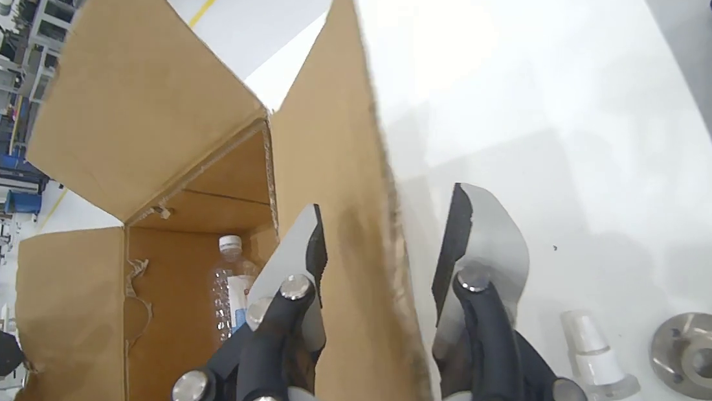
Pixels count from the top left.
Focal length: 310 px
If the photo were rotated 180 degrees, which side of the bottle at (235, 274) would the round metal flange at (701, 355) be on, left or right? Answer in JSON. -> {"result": "left"}
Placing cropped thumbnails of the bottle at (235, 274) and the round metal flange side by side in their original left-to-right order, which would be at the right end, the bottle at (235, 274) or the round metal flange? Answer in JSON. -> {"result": "the round metal flange"}
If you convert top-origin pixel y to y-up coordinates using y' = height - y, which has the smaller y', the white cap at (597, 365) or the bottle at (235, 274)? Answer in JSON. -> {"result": "the white cap"}
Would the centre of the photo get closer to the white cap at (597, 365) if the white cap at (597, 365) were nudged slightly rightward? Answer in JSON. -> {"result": "no"}
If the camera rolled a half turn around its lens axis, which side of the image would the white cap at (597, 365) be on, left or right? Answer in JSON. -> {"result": "left"}
